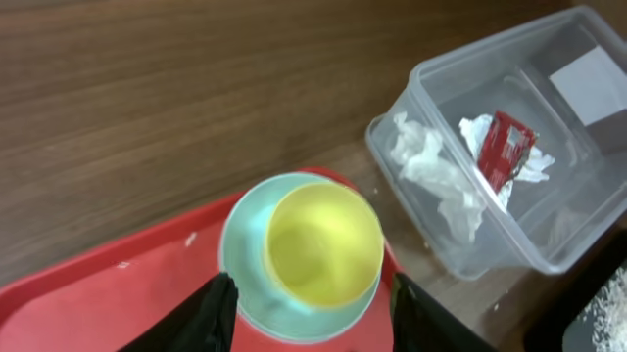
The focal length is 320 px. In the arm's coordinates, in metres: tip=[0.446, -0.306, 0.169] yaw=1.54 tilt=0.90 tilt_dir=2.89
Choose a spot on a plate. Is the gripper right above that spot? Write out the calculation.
Plate: at (243, 269)
Spot straight below the gripper: (258, 302)
Error right in the picture ≈ -0.012 m
Error up in the picture ≈ 0.022 m
Picture right, in the arm's axes = (cos(yaw), sin(yaw)) = (cos(1.54), sin(1.54)) = (0.031, 1.000)
Picture up, in the arm's axes = (-sin(yaw), cos(yaw)) = (-1.000, 0.031)
Move = error right × picture right + error up × picture up = -0.012 × (0.031, 1.000) + 0.022 × (-1.000, 0.031) = (-0.022, -0.011) m
New position = tip + move = (0.446, -0.306) + (-0.022, -0.011) = (0.424, -0.317) m
Length of the move = √((-0.022)² + (-0.011)²) = 0.025 m
Lined up (within 0.02 m)? 0.025 ≥ 0.02, so no
